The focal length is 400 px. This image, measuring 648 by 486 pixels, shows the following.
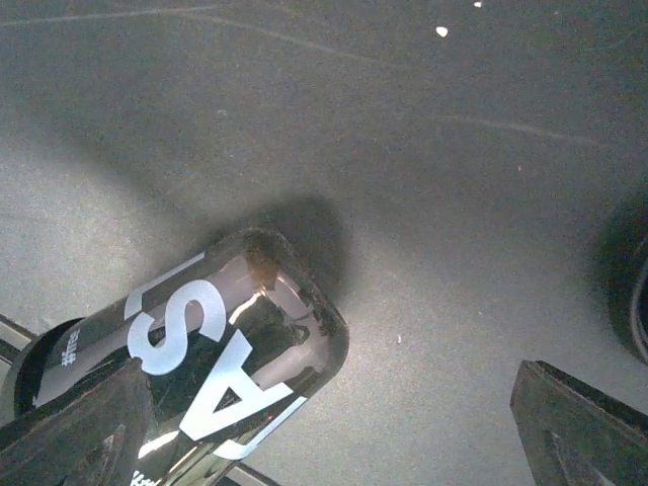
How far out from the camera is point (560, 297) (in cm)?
18.2

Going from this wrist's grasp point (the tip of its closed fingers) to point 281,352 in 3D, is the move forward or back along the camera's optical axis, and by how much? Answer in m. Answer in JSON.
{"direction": "forward", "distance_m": 0.028}

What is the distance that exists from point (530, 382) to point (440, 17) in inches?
5.76

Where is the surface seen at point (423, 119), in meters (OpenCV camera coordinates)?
(0.045, -0.054, 0.171)

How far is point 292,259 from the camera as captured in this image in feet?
0.453

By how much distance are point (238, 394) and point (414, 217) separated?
0.106 meters

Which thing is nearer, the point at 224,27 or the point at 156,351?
the point at 156,351

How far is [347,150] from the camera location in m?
0.175

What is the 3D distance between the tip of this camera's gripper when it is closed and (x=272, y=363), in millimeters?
32

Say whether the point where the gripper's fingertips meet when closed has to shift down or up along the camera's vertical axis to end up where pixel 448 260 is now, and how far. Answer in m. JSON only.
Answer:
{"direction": "up", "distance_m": 0.026}

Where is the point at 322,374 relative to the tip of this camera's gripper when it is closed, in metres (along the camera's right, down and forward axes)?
(-0.002, 0.011, 0.039)

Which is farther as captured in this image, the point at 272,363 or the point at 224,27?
the point at 224,27

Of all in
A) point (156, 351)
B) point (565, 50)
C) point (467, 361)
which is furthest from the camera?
point (467, 361)

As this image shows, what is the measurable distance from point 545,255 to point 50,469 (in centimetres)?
18.8

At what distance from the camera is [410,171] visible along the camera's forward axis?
17.5 centimetres

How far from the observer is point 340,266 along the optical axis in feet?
0.603

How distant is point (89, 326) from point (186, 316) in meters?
0.037

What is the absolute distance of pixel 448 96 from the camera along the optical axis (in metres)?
0.169

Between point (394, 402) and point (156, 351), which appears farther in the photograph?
point (394, 402)

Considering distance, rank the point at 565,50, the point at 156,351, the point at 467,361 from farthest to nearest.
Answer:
1. the point at 467,361
2. the point at 565,50
3. the point at 156,351

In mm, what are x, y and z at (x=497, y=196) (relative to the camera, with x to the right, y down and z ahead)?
(79, -21, 175)

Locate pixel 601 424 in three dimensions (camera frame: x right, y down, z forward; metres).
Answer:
(0.047, 0.030, 0.065)

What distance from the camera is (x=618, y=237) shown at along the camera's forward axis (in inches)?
6.90

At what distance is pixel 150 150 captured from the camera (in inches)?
7.05

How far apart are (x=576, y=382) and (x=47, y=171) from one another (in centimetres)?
21.6

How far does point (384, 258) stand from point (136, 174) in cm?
12.0

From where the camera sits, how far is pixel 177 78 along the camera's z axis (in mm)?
173
